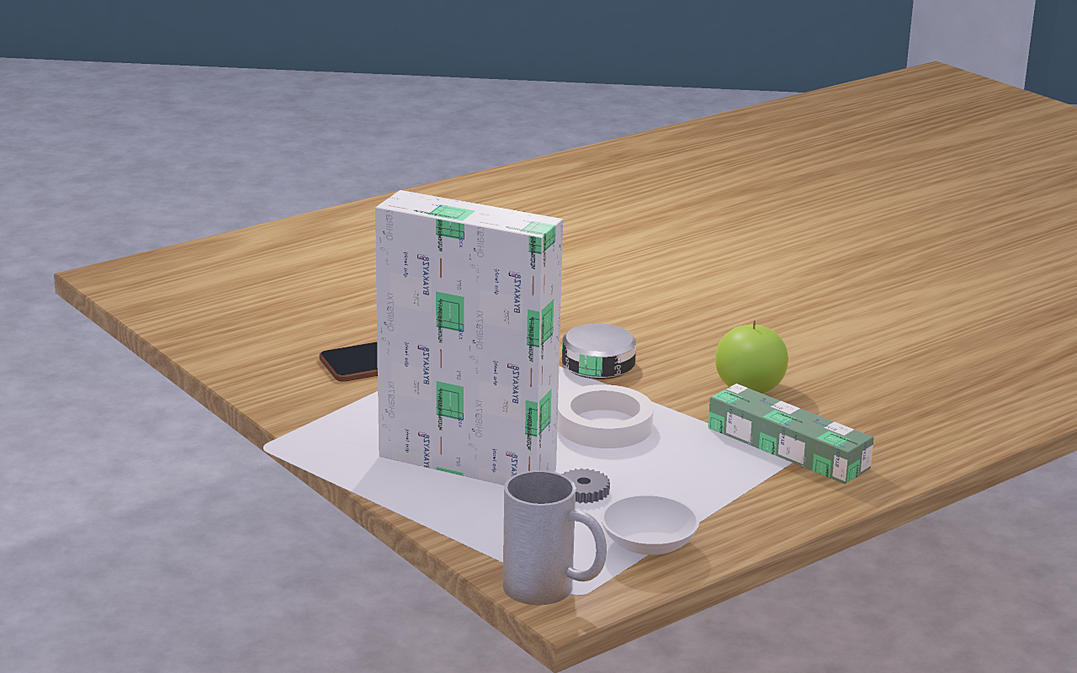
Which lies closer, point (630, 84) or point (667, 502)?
point (667, 502)

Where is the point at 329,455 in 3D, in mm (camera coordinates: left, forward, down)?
(220, 2077, 125)

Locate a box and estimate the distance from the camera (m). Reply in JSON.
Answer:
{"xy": [468, 336], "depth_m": 1.973}

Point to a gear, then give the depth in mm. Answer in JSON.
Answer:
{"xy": [589, 484], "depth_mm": 2008}

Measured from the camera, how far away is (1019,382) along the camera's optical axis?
2271 millimetres

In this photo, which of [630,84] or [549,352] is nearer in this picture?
[549,352]

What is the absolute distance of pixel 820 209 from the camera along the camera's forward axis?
2755mm

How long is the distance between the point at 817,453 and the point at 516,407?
32.5cm

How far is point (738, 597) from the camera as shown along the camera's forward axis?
2987 millimetres

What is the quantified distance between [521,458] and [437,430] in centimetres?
9.5

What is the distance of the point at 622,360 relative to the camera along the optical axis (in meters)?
2.249

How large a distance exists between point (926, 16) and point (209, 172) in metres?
1.885

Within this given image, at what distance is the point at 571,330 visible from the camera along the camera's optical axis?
2.291 metres

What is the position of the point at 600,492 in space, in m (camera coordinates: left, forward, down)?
(-0.063, 2.000, 0.158)

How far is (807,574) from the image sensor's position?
10.006 ft

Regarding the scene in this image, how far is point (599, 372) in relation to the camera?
2.247m

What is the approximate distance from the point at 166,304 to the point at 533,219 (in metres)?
0.663

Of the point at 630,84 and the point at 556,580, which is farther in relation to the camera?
the point at 630,84

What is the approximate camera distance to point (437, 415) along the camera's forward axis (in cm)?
202.6
